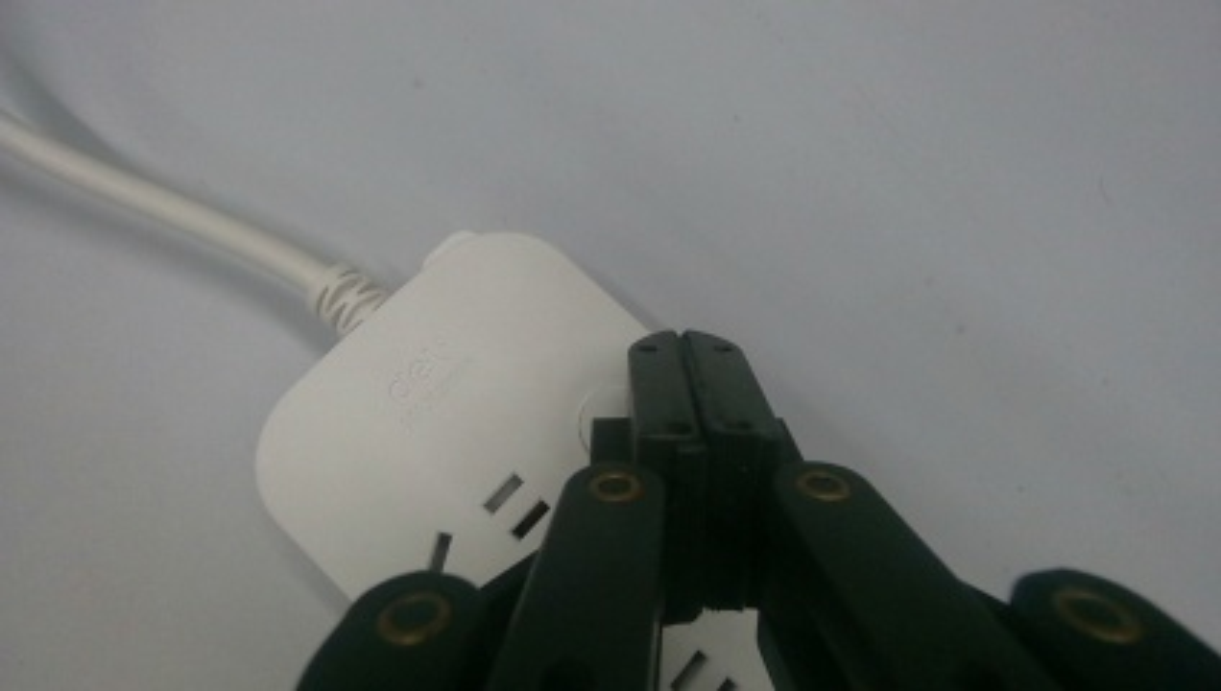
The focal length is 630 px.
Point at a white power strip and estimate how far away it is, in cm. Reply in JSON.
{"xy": [421, 444], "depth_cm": 11.3}
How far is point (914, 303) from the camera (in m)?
0.16
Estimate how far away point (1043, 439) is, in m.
0.16
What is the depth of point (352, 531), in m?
0.11
